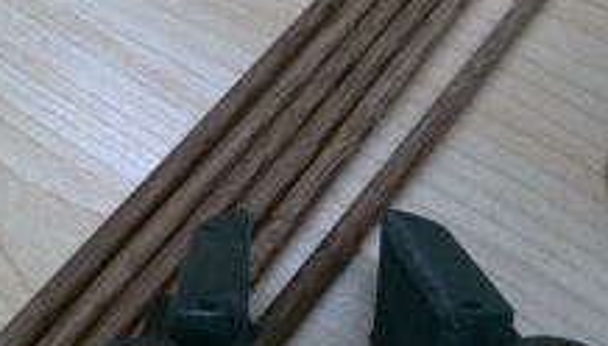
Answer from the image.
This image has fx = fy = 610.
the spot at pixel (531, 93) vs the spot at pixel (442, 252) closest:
spot at pixel (442, 252)
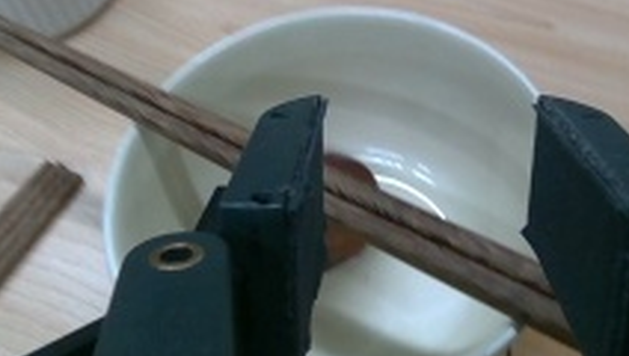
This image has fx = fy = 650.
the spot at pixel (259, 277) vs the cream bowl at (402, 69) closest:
spot at pixel (259, 277)
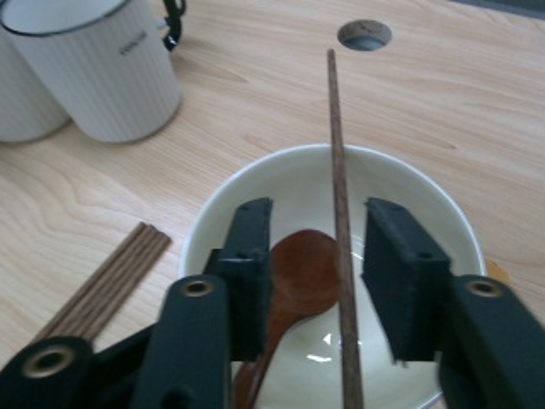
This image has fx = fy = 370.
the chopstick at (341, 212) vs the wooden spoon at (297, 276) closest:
chopstick
